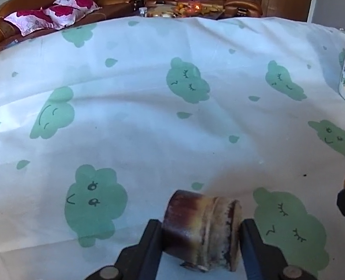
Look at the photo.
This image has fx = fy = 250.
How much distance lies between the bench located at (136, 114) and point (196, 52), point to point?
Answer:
0.114 m
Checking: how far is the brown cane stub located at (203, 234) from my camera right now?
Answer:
0.100 m
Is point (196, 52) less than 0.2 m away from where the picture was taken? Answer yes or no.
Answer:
no
